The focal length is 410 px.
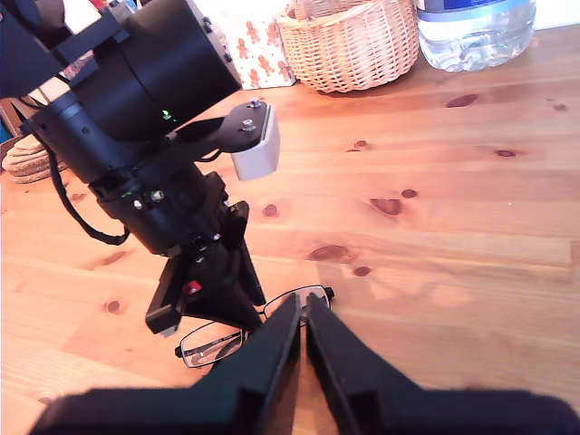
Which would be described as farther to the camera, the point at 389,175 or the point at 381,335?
the point at 389,175

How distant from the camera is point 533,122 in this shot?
0.444m

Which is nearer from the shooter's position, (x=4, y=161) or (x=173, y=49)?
(x=173, y=49)

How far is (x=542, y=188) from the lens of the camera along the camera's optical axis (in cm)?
36.3

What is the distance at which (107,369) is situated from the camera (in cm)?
34.6

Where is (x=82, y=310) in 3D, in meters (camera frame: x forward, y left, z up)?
(0.419, 0.218, -0.092)

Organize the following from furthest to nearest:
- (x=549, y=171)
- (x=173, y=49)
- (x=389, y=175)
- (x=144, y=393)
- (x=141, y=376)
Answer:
(x=389, y=175) → (x=549, y=171) → (x=141, y=376) → (x=173, y=49) → (x=144, y=393)

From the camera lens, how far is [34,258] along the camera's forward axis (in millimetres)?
531

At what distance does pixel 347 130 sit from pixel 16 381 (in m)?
0.456

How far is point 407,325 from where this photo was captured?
0.966ft

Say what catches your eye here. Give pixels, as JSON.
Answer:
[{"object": "water bottle", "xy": [471, 31]}, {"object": "glasses", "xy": [213, 344]}]

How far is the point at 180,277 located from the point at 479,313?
202 millimetres

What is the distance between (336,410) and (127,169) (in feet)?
0.630

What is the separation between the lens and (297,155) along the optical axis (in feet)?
1.779

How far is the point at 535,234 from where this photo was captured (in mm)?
326

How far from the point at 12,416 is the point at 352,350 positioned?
37.1 cm

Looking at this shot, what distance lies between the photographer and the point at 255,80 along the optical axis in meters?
0.776

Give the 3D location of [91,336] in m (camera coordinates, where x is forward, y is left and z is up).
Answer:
(0.384, 0.191, -0.109)
